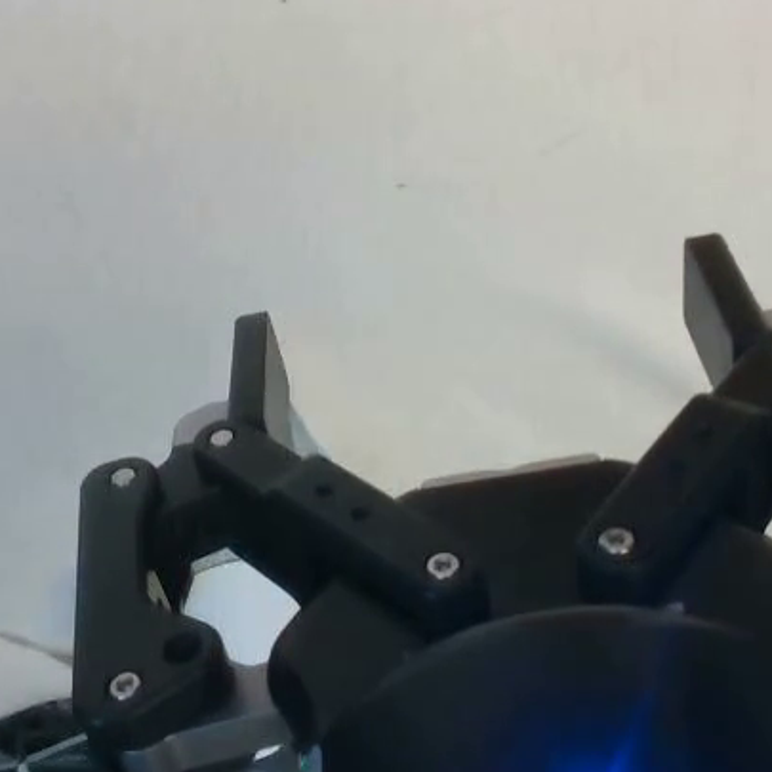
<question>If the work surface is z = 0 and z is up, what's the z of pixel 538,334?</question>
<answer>It's 0 millimetres up.</answer>
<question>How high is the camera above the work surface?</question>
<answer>It's 470 millimetres up.</answer>
